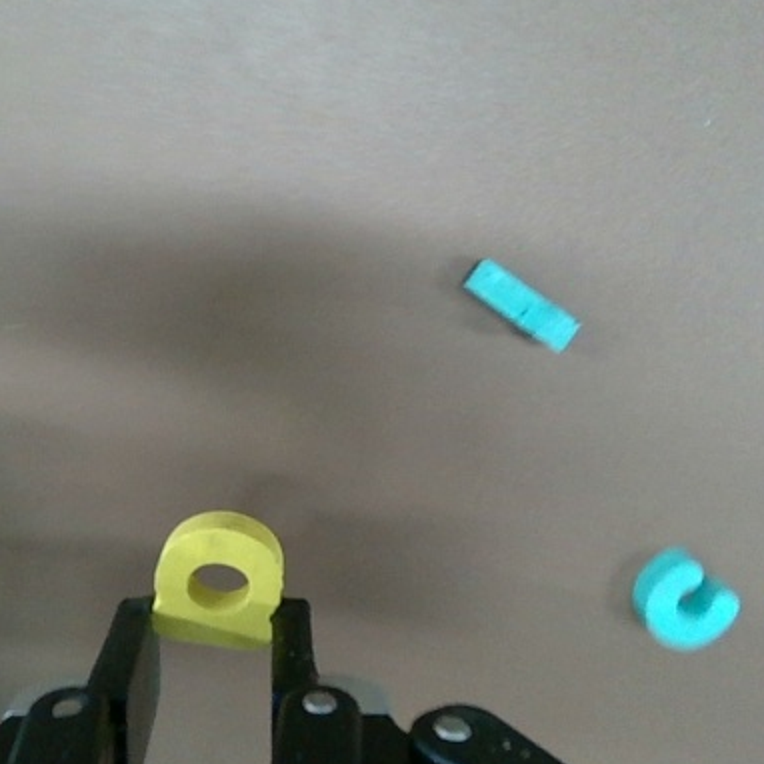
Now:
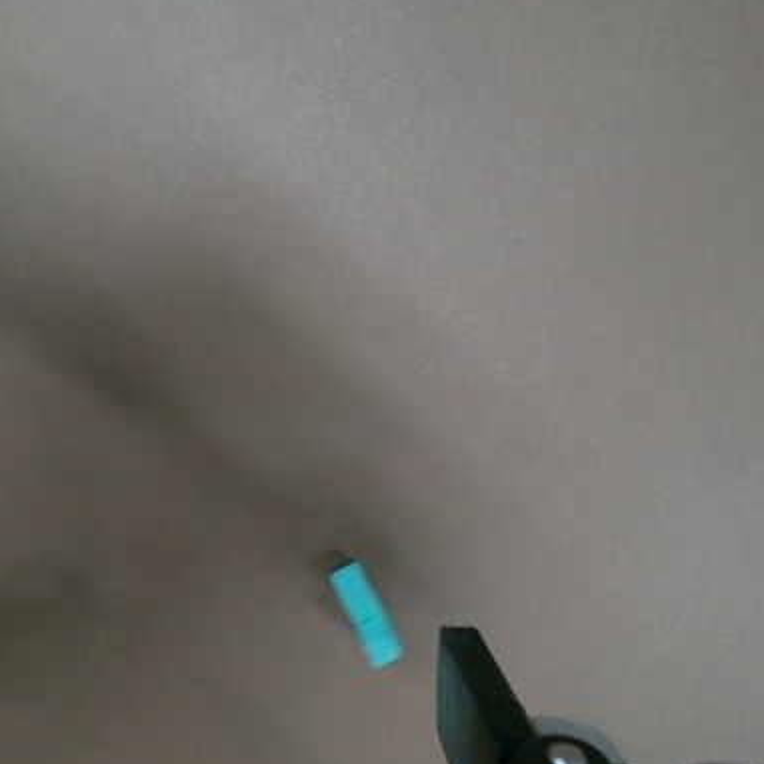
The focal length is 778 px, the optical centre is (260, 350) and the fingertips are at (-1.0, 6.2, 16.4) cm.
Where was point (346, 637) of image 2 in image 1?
[516, 341]
